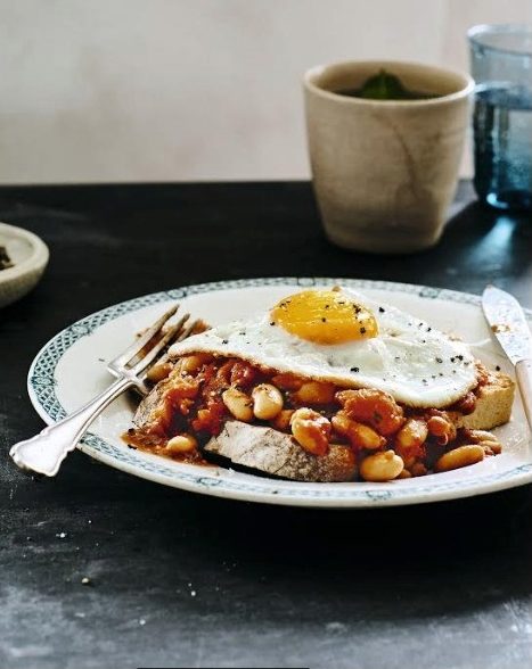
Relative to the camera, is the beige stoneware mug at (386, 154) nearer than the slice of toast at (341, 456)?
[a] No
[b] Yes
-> a
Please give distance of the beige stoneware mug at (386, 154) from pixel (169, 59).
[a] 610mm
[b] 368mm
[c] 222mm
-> b
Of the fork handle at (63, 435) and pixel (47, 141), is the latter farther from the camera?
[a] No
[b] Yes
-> b
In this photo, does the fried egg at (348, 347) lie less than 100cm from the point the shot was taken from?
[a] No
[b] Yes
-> b
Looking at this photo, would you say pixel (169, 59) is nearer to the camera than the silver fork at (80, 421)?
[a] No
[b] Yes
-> a
